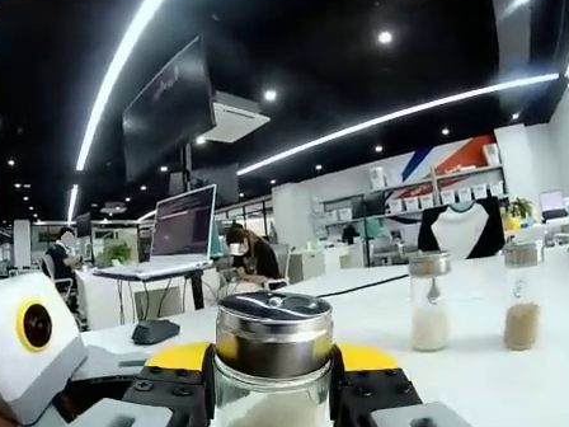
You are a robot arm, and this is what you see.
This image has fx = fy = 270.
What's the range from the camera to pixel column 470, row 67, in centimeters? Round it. 272 centimeters
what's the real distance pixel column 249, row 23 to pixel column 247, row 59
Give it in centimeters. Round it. 57 centimeters
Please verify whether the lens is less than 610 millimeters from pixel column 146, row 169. no
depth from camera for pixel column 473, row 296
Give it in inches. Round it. 17 inches
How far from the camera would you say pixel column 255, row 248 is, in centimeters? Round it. 252 centimeters
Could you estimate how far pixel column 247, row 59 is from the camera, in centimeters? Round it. 275 centimeters
